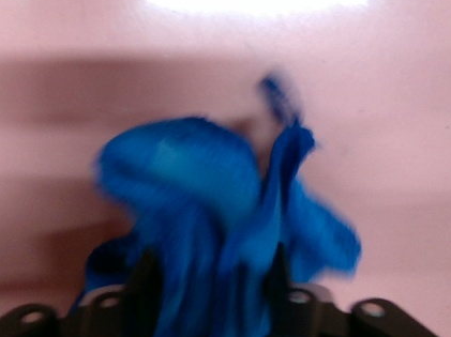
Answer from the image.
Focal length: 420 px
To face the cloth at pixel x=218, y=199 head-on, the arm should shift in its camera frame up.
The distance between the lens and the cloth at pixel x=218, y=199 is 137 mm.
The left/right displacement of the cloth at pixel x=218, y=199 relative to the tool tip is 3 mm to the right.
